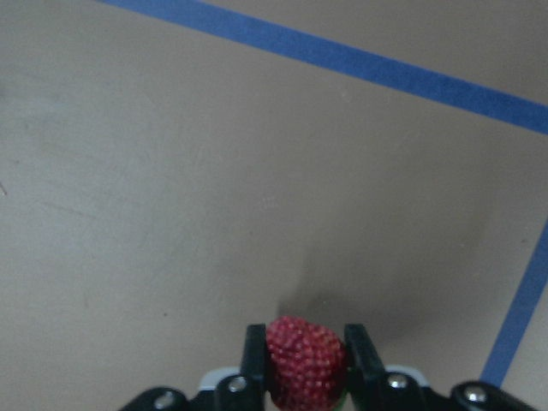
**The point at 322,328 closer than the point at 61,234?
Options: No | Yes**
Yes

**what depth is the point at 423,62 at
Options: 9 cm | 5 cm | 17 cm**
17 cm

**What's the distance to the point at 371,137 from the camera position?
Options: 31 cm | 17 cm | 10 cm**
17 cm

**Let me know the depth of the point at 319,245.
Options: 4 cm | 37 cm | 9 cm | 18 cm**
18 cm

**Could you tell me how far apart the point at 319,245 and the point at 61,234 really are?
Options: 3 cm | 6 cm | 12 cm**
12 cm

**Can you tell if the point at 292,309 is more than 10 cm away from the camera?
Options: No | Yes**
Yes

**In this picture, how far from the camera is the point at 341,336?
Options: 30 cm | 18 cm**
18 cm

